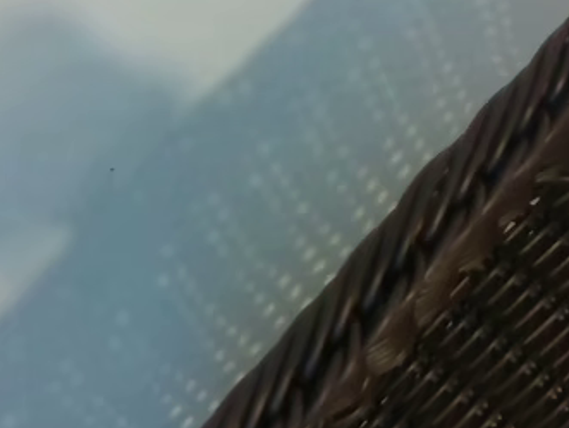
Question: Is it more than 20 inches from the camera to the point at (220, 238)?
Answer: No

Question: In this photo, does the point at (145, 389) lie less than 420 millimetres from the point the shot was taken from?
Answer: Yes

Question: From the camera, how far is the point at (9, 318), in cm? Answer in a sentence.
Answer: In this image, the depth of the point at (9, 318) is roughly 29.3 centimetres.

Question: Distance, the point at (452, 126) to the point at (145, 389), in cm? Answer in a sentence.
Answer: The distance separating the point at (452, 126) and the point at (145, 389) is roughly 14.9 centimetres.

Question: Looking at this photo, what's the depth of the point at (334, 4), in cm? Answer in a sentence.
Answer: From the viewpoint of this photo, the point at (334, 4) is 33.0 centimetres away.

